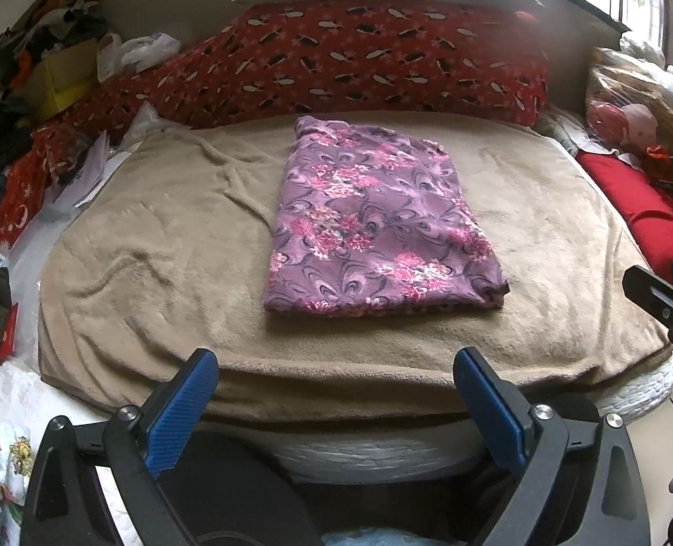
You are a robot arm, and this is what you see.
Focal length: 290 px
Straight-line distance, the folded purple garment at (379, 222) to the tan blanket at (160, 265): 0.27 meters.
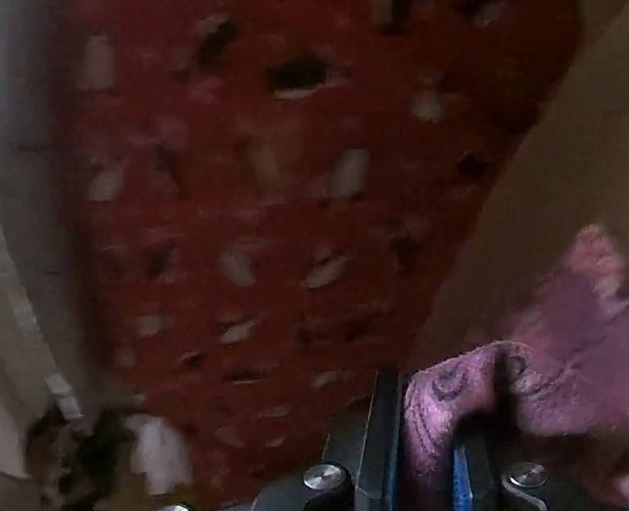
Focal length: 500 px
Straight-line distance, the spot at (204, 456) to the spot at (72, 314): 0.30 meters.
